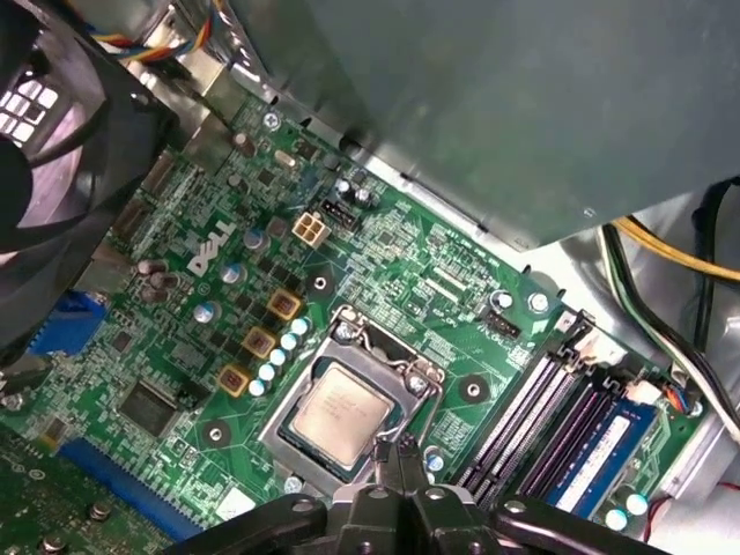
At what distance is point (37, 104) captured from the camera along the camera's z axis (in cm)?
13.6

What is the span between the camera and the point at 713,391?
6.71 inches

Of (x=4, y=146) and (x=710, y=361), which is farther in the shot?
(x=710, y=361)

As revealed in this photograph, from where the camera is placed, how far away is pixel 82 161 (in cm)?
13.3

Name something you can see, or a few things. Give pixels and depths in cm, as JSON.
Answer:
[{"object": "cpu", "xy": [340, 413], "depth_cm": 18.0}, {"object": "socket", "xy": [349, 328], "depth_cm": 18.5}]

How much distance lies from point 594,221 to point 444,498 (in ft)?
0.268

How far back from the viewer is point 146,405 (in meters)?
0.187

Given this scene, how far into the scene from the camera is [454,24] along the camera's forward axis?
0.084m

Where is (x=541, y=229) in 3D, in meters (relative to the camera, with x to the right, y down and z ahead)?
(0.057, -0.018, 0.153)

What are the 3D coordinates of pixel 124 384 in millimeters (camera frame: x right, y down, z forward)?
(-103, 42, 190)

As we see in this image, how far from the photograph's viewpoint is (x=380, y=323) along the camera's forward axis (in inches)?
7.36

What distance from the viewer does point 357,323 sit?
0.609 ft

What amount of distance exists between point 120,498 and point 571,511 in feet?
0.551

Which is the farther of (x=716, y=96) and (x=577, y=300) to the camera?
(x=577, y=300)

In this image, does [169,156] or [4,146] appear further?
[169,156]

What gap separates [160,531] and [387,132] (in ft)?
0.564

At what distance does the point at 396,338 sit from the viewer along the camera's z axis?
7.28 inches

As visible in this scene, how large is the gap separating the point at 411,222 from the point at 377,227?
0.014m
